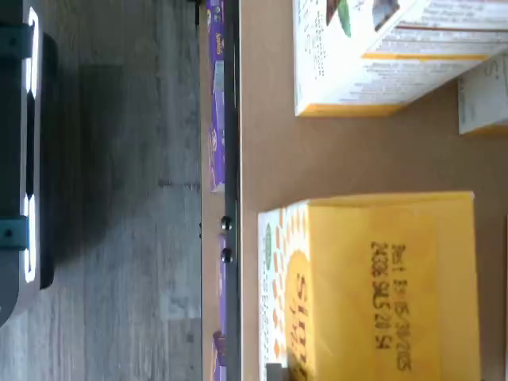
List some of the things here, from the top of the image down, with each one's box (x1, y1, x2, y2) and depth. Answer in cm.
white box: [293, 0, 508, 116]; 17.0 cm
purple package: [206, 0, 225, 93]; 71.2 cm
white box: [459, 52, 508, 134]; 24.9 cm
purple package: [209, 93, 225, 192]; 72.0 cm
purple package: [218, 235, 226, 335]; 72.2 cm
purple package: [211, 331, 226, 381]; 76.8 cm

